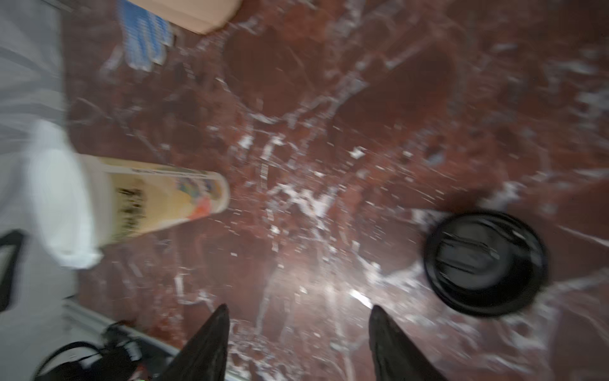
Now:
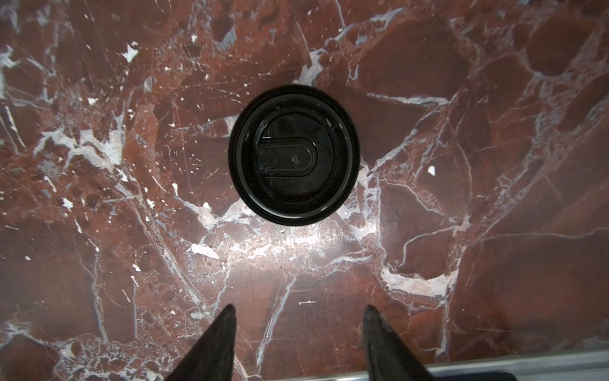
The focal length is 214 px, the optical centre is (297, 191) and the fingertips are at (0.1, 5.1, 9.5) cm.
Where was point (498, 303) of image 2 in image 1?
out of view
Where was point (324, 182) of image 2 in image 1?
[492, 286]
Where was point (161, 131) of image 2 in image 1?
[359, 205]
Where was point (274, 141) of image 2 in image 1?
[457, 240]
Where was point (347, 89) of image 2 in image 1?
[539, 218]
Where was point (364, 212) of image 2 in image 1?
[533, 326]
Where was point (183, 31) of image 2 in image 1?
[401, 148]
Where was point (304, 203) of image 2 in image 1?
[467, 295]
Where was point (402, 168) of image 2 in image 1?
[590, 301]
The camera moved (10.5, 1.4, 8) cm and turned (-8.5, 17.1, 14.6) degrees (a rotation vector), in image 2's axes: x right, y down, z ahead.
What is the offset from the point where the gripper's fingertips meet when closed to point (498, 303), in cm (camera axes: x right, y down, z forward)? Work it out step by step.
In image 1: out of view, so can't triangulate
Depth ≈ 18.6 cm
Right of the camera ≈ 17.6 cm
Down from the camera ≈ 9.1 cm
From the fingertips = (right, down, depth) - fingertips = (17.6, 9.1, 18.6) - (0.1, 5.1, 9.5) = (17.5, 4.0, 9.1) cm
Is that point where the fingertips would close? no
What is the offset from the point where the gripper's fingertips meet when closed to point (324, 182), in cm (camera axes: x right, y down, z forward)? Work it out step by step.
In image 1: (492, 286)
Lens distortion: small
With the camera's turn undone = (492, 286) rotated by (8.5, -17.1, -14.6) degrees = (404, 203)
Shift in x = 404 - 324 = 80 px
Pixels from centre = 404 - 297 = 107 px
Depth = (focal length * move right - pixels from centre * move ahead) / shift = (214 * 10.5 - 107 * 8) / 80 = (2247 - 856) / 80 = 1391 / 80 = 17.4 cm
Right of the camera = (x - centre x) * depth / focal length = (324 - 297) * 17.4 / 214 = 2.2 cm
Down from the camera = (y - centre y) * depth / focal length = (182 - 191) * 17.4 / 214 = -0.7 cm
From the fingertips = (right, down, depth) - fingertips = (2.2, -0.7, 17.4) - (0.1, 5.1, 9.5) = (2.1, -5.8, 7.9) cm
Is that point where the fingertips would close? no
